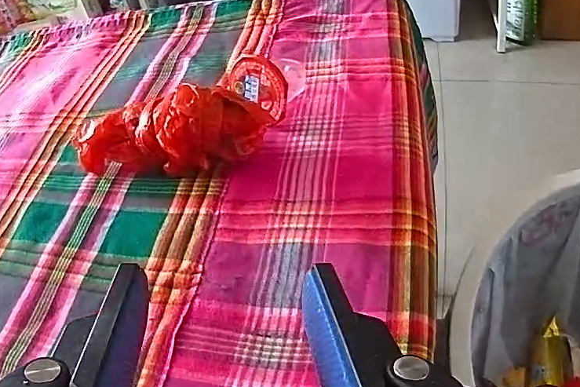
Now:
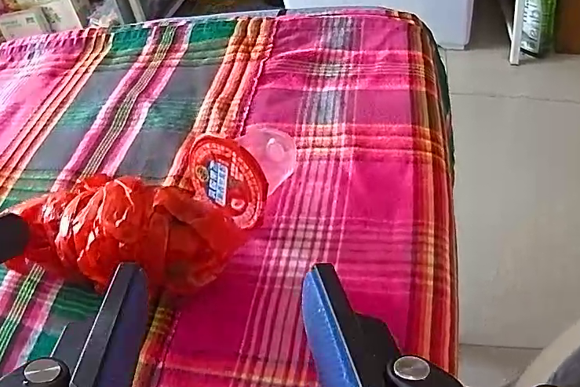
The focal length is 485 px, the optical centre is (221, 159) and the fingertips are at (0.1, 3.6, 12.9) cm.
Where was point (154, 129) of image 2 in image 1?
[195, 74]
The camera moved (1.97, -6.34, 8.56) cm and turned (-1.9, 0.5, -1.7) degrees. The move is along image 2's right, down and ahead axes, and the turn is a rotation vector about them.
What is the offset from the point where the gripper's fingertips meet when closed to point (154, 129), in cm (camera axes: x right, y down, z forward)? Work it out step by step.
Same point in image 1: (195, 74)
Lens distortion: small
Without the rotation = (195, 74) rotated by (1.9, -0.5, 1.7) degrees = (193, 56)
Disparity in y = 56 - 129 = -73 px
Pixels from centre = 56 - 159 = -103 px
Depth = (focal length * move down - pixels from centre * move ahead) / disparity = (485 * (-6.34) - (-103) * 8.56) / (-73) = (-3074.9 - (-881.68)) / (-73) = -2193.22 / (-73) = 30.0 cm
Right of the camera = (x - centre x) * depth / focal length = (154 - 221) * 30.0 / 485 = -4.1 cm
Down from the camera = (y - centre y) * depth / focal length = (129 - 159) * 30.0 / 485 = -1.9 cm
From the fingertips = (right, down, depth) - fingertips = (-4.1, -1.9, 30.0) - (0.1, 3.6, 12.9) = (-4.2, -5.5, 17.1) cm
Would closing now pinch that exact spot? no
